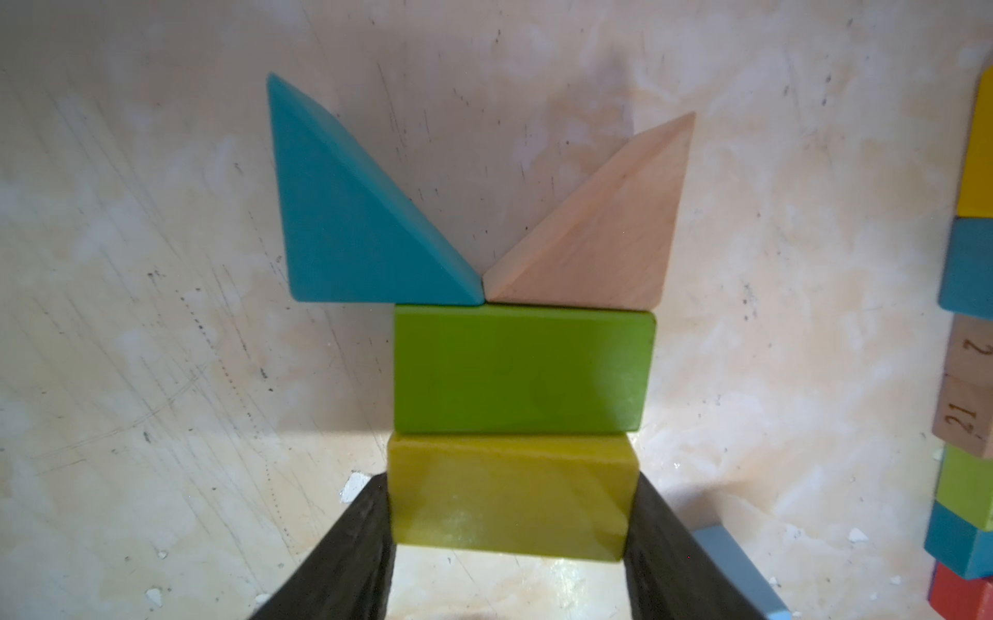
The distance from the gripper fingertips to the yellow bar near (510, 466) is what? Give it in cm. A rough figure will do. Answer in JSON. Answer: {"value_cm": 2}
